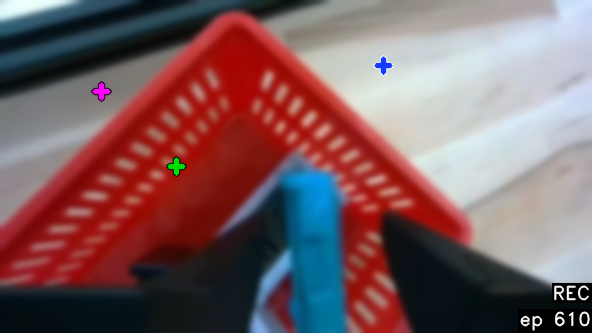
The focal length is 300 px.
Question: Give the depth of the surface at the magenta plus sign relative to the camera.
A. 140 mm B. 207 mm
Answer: A. 140 mm

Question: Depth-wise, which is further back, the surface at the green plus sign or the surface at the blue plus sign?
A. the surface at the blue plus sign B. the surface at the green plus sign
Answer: A. the surface at the blue plus sign

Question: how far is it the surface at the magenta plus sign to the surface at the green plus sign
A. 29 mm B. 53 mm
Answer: B. 53 mm

